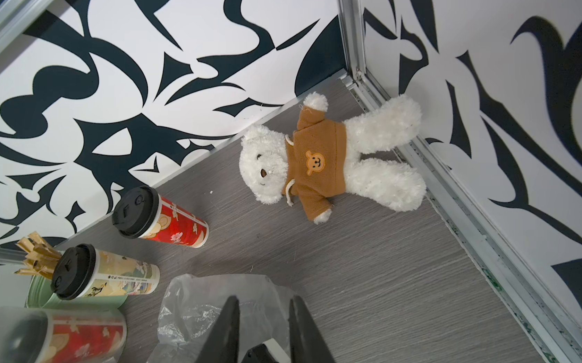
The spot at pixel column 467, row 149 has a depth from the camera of 0.366 metres.
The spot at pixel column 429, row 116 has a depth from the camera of 0.412 metres.
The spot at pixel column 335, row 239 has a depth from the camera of 0.427 metres.
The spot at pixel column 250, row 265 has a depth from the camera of 0.463 metres.
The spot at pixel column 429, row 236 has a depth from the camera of 0.382 metres.
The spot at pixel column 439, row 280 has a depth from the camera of 0.358 metres.
